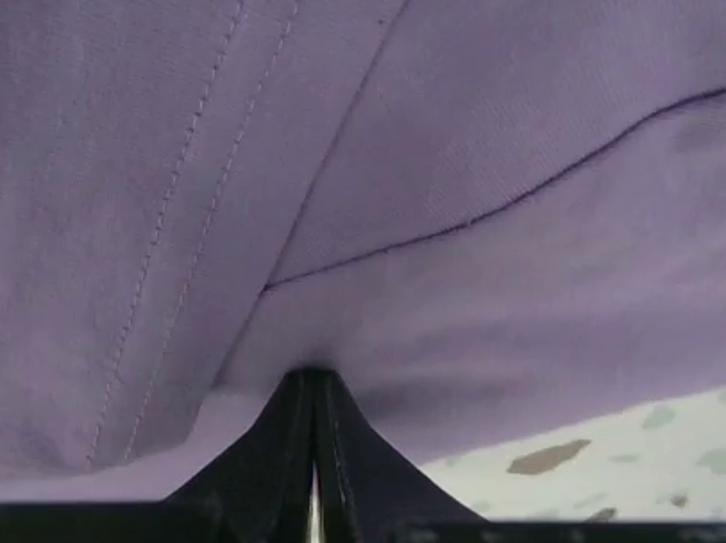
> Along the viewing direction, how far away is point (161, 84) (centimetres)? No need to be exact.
9 cm, roughly.
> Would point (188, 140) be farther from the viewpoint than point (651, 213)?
No.
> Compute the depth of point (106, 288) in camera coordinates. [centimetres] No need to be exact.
It's roughly 11 cm from the lens.
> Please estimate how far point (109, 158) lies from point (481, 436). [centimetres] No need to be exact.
Around 11 cm.
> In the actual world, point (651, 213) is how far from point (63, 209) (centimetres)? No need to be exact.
They're about 10 cm apart.
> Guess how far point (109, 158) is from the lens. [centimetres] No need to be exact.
10 cm.
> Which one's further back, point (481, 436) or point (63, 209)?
Farther: point (481, 436)
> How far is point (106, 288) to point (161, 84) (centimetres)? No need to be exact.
They're about 4 cm apart.
